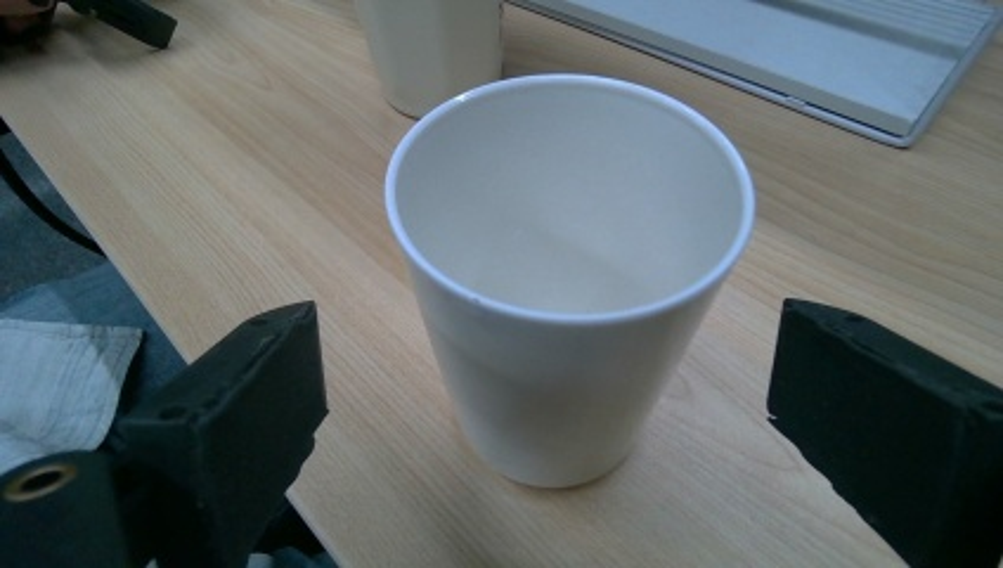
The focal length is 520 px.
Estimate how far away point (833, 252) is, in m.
0.222
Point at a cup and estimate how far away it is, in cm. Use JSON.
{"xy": [434, 39], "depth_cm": 24.9}
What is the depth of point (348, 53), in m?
0.344
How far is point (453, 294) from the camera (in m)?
0.088
